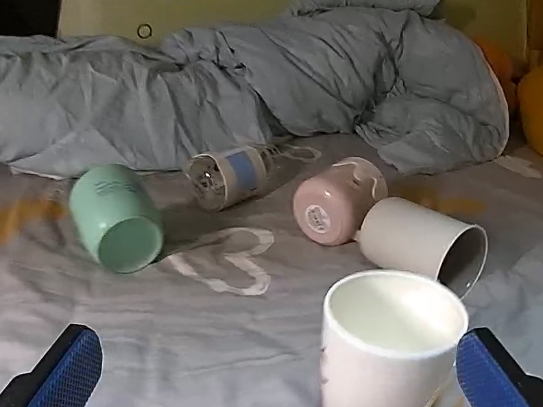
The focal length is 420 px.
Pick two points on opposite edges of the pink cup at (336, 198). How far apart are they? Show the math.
Physical span ≈ 11.5 cm
Edges: (307, 236), (366, 160)
Span in the image = √((366 - 307)² + (236 - 160)²) = 96 px
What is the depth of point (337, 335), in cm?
19.4
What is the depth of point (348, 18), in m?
0.848
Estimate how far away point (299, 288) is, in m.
0.400
